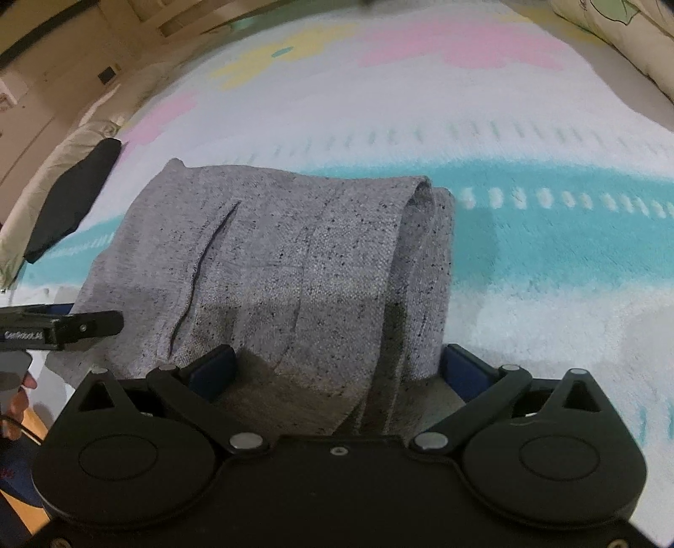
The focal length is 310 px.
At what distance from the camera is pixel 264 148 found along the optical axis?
1.000 ft

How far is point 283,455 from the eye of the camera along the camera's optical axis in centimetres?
5.6

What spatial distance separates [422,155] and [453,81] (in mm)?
144

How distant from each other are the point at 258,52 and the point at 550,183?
2.215 ft

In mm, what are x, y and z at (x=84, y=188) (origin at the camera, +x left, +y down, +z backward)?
(504, -191, -443)

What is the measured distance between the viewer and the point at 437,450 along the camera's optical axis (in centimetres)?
5.7

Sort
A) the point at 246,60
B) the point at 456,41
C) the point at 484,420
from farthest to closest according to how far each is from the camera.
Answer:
the point at 246,60, the point at 456,41, the point at 484,420

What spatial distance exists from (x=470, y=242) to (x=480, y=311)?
45mm

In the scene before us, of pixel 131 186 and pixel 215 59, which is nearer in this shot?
pixel 131 186

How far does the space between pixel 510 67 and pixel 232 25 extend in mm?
1104

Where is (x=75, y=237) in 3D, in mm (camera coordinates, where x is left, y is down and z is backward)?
(454, -84, -391)

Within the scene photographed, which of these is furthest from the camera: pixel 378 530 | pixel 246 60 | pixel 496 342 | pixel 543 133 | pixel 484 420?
pixel 246 60

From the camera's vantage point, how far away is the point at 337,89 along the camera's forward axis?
0.333m

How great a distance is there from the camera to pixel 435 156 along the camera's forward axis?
8.91 inches

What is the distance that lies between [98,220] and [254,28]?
810mm

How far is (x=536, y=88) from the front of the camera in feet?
0.794

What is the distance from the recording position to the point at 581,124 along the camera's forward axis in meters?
0.202

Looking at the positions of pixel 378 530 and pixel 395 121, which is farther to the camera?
pixel 395 121

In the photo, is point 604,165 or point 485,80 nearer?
point 604,165

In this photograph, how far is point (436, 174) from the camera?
0.711 ft

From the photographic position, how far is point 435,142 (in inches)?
9.25

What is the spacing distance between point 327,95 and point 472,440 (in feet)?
1.249

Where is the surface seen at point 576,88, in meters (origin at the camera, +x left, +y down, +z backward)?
(-0.260, -0.221, -0.229)
